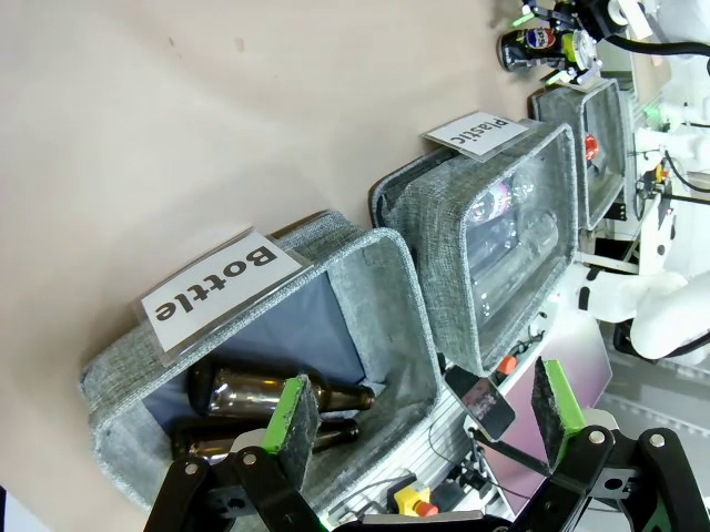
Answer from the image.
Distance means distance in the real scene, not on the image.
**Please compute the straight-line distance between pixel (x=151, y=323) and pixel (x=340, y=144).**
0.229m

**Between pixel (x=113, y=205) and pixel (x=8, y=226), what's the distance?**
0.086m

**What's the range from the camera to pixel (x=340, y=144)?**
0.365m

